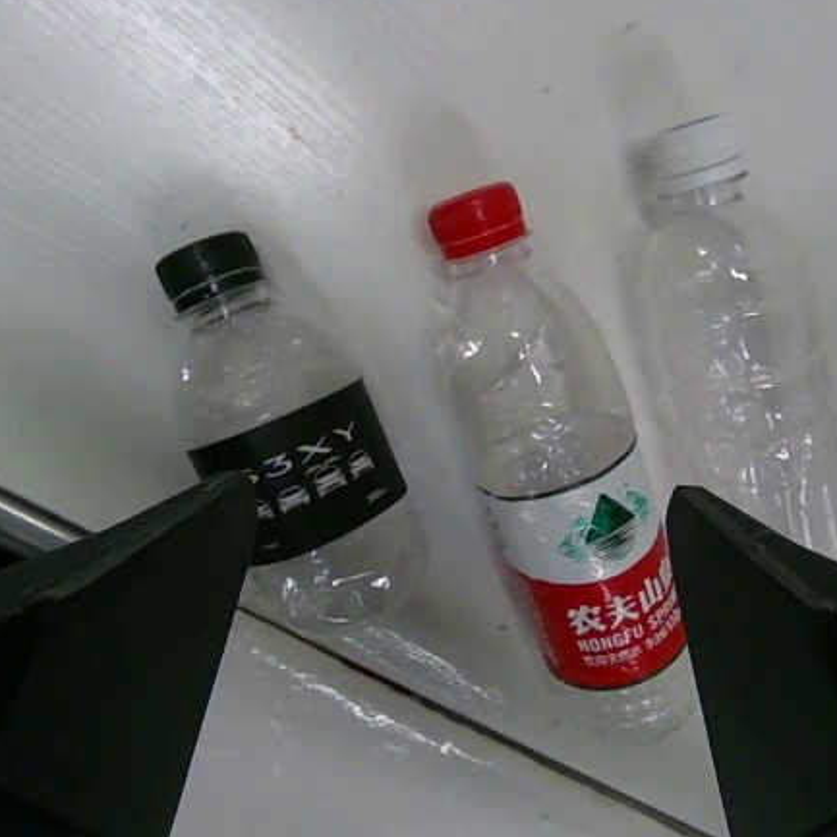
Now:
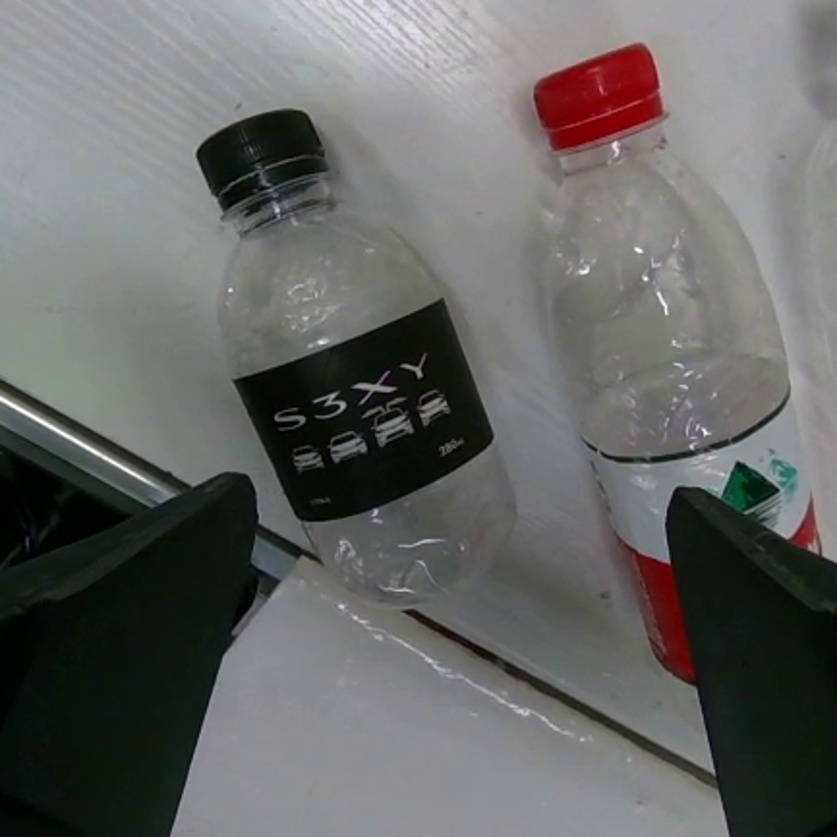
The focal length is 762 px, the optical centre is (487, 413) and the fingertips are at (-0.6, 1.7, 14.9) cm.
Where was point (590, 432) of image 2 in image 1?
[485, 479]
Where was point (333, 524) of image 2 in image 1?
[280, 566]
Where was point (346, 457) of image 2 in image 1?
[292, 507]
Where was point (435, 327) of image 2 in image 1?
[358, 400]
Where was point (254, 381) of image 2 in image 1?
[208, 451]
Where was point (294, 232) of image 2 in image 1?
[241, 328]
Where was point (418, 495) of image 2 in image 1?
[350, 537]
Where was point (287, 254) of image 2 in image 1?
[236, 345]
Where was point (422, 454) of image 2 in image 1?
[354, 502]
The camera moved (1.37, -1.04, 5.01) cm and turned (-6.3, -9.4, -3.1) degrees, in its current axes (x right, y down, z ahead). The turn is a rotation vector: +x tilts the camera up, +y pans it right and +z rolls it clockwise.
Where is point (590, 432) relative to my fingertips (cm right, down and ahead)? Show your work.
Match in image 1: (485, 479)
Lens distortion: small
With the camera's turn undone = (485, 479) rotated by (6.3, 9.4, 3.1) degrees = (610, 398)
Parallax in y = 398 − 432 = -34 px
Pixels from centre = 398 − 413 = -15 px
Depth = (focal length × move down − pixels from centre × move ahead) ÷ parallax = (762 × (-1.04) − (-15) × 5.01) ÷ (-34) = (-792.48 − (-75.15)) ÷ (-34) = -717.33 ÷ (-34) = 21.1 cm
Right of the camera = (x − centre x) × depth ÷ focal length = (590 − 487) × 21.1 ÷ 762 = 2.9 cm
Down from the camera = (y − centre y) × depth ÷ focal length = (432 − 413) × 21.1 ÷ 762 = 0.5 cm
Offset = (right, down, depth) − fingertips = (2.9, 0.5, 21.1) − (-0.6, 1.7, 14.9) = (3.5, -1.2, 6.2) cm
Would closing now pinch that exact spot? no
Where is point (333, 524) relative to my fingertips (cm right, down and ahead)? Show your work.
Match in image 1: (280, 566)
Lens distortion: small
With the camera's turn undone = (280, 566) rotated by (6.3, 9.4, 3.1) degrees = (406, 469)
Parallax in x = 406 − 333 = 73 px
Pixels from centre = 406 − 487 = -81 px
Depth = (focal length × move right − pixels from centre × move ahead) ÷ parallax = (762 × 1.37 − (-81) × 5.01) ÷ 73 = (1043.94 − (-405.81)) ÷ 73 = 1449.75 ÷ 73 = 19.9 cm
Right of the camera = (x − centre x) × depth ÷ focal length = (333 − 487) × 19.9 ÷ 762 = -4.0 cm
Down from the camera = (y − centre y) × depth ÷ focal length = (524 − 413) × 19.9 ÷ 762 = 2.9 cm
Offset = (right, down, depth) − fingertips = (-4.0, 2.9, 19.9) − (-0.6, 1.7, 14.9) = (-3.4, 1.2, 5.0) cm
Would closing now pinch that exact spot? no
